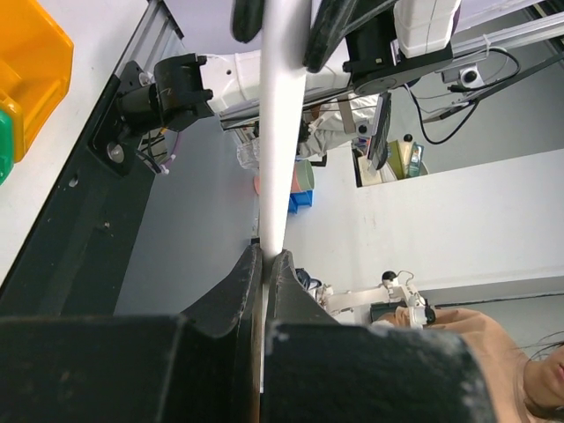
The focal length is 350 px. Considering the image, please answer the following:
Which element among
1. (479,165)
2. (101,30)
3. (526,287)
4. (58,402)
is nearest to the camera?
(58,402)

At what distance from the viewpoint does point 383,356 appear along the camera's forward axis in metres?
0.031

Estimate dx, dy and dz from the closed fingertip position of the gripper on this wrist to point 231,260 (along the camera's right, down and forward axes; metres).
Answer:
(-0.105, 0.084, 0.633)

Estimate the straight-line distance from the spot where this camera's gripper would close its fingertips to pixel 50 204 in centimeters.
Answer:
34.4

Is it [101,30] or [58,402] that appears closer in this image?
[58,402]

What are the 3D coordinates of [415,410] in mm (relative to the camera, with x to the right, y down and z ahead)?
(11, 16, 28)

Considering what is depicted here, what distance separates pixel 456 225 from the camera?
253.2 centimetres

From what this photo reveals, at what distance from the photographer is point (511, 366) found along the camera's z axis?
86.1cm

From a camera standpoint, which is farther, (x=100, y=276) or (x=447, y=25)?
(x=100, y=276)

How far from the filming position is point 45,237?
370 mm

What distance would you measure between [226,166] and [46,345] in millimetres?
839

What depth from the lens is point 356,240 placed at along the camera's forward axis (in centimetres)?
269.4

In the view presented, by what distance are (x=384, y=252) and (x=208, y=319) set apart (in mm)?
2640

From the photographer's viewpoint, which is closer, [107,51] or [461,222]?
[107,51]

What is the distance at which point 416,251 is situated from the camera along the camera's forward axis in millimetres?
2517

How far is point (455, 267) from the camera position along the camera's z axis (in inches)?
93.96

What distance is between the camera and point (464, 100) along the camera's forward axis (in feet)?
2.198

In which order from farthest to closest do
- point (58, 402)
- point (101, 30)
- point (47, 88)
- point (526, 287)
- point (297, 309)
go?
point (526, 287), point (101, 30), point (47, 88), point (297, 309), point (58, 402)

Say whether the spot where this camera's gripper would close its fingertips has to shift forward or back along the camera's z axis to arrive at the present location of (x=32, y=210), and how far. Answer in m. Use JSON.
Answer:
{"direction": "forward", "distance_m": 0.212}

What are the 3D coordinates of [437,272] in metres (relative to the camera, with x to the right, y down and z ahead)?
(1.096, 0.399, 2.402)

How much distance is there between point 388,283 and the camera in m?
0.979

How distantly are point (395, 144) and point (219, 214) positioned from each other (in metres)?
2.619

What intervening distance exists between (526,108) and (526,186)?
887 millimetres

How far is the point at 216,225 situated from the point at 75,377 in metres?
0.723

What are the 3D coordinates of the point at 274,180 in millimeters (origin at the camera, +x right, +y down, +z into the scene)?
(-2, -12, 120)

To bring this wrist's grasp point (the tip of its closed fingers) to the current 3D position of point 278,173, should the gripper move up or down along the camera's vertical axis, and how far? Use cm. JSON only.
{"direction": "up", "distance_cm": 3.2}

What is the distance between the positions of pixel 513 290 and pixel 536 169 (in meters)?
0.945
